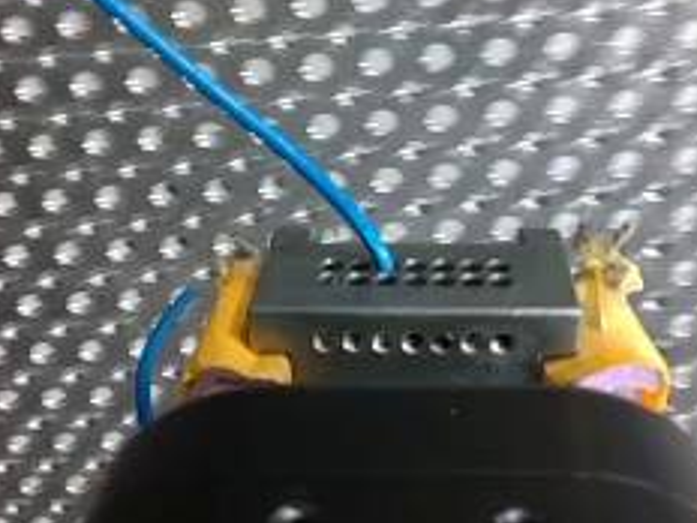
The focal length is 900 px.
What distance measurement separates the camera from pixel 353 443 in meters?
0.082

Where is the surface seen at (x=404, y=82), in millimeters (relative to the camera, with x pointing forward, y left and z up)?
(296, -18, 59)

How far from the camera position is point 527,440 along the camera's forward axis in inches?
3.18

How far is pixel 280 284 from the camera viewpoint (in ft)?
0.411

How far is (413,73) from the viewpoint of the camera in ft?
0.965

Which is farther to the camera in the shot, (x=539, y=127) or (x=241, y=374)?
(x=539, y=127)

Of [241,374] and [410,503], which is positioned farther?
[241,374]

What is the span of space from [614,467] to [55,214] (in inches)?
11.51

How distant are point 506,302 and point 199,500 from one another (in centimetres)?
5.5

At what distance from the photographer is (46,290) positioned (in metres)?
0.351

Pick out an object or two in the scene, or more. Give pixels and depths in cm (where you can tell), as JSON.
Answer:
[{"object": "cable", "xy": [160, 46]}, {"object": "connector", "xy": [410, 299], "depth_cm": 12.0}]

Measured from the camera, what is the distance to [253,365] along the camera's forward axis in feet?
0.395

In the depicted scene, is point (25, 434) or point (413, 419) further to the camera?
point (25, 434)

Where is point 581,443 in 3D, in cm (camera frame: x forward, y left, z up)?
(8.0, -2.1, -1.6)

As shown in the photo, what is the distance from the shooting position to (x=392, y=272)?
0.126m

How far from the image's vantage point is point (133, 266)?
13.39 inches

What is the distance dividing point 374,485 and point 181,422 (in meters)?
0.020

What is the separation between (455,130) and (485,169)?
17mm
